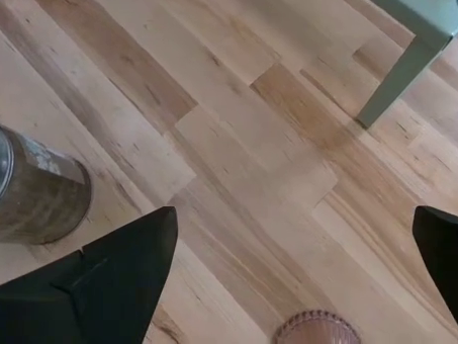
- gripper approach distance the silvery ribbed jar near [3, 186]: 0.075 metres.
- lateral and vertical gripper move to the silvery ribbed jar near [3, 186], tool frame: Left by 0.166 metres, down by 0.024 metres.
